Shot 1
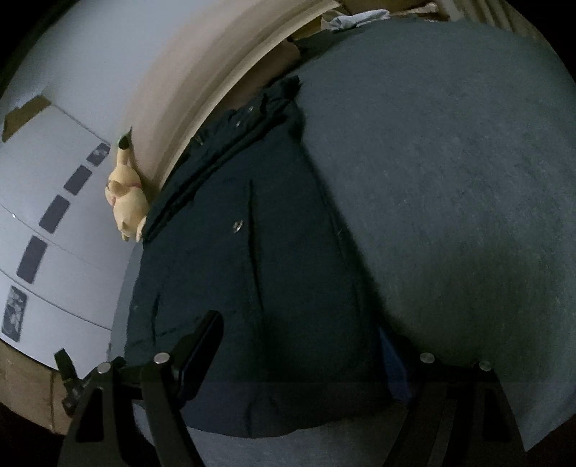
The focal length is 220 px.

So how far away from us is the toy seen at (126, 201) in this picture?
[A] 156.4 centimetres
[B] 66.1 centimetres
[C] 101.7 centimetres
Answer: B
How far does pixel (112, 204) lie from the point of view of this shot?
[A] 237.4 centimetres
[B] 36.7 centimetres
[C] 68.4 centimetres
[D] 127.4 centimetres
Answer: C
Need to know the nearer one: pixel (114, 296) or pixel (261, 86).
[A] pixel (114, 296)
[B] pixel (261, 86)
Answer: B
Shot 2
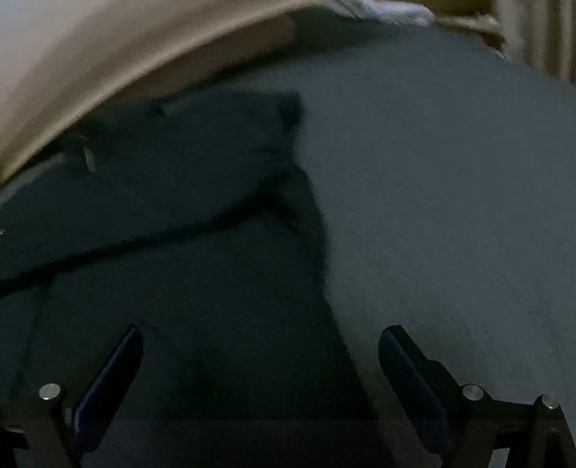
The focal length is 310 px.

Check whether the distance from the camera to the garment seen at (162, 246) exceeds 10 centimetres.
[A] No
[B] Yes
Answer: B
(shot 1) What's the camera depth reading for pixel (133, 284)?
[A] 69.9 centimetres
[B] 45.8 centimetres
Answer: B
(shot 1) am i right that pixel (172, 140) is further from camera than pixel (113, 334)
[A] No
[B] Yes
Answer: B
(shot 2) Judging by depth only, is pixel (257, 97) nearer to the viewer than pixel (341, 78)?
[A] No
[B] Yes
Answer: B
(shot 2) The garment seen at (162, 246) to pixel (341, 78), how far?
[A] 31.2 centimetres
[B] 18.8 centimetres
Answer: A
